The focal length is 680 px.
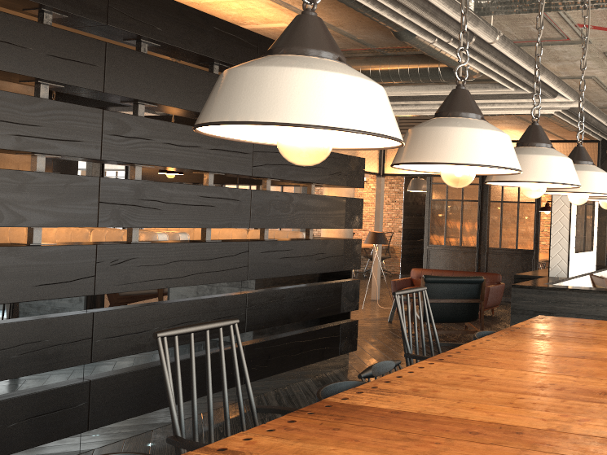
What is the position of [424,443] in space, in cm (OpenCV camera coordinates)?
(33, 61, 191)

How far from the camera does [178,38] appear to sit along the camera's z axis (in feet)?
16.0

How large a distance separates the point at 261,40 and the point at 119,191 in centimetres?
164

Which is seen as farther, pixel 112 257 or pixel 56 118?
pixel 112 257

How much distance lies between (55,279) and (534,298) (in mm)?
3712

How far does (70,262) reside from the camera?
438 centimetres

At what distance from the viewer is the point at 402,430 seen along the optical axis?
6.67ft

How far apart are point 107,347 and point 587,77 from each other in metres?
5.38

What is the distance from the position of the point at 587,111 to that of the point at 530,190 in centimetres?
534

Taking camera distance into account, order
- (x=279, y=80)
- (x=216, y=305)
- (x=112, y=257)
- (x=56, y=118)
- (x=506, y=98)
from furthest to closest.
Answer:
(x=506, y=98) > (x=216, y=305) > (x=112, y=257) > (x=56, y=118) > (x=279, y=80)

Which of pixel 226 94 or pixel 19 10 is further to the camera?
pixel 19 10

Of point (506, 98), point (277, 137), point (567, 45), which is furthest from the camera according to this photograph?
point (506, 98)

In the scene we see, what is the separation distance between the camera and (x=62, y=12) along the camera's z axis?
14.1ft

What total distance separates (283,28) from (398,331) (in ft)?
12.8

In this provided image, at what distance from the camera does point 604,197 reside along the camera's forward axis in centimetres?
329

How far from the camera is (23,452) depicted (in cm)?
430

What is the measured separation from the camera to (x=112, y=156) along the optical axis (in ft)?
14.9

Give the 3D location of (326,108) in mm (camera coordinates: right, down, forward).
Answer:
(36, -192, 1148)

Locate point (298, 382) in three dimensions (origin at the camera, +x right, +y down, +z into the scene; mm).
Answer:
(-18, 1301, 6057)

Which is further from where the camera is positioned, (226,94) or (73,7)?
(73,7)

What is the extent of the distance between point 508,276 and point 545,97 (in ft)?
18.3

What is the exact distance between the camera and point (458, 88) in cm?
183

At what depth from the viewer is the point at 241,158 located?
5.36 metres
